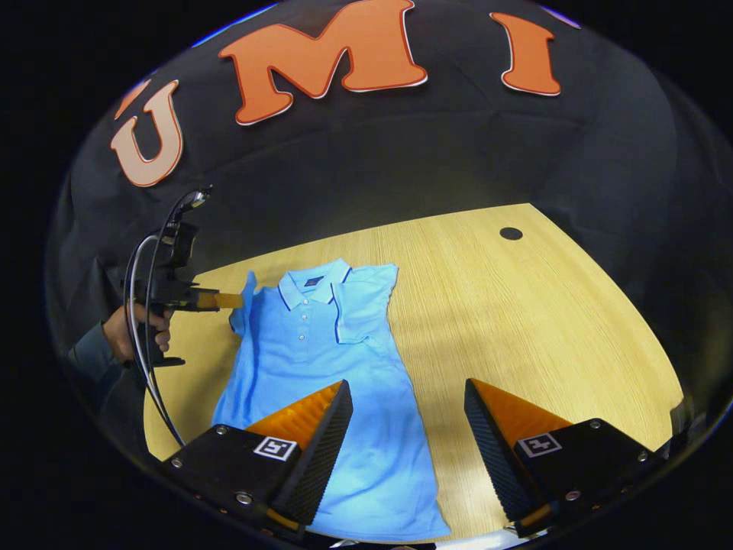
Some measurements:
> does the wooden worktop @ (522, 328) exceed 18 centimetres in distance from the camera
Yes
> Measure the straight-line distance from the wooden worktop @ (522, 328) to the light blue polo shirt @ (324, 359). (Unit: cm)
29.5 centimetres
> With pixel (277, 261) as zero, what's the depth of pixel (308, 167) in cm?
-16.7 centimetres
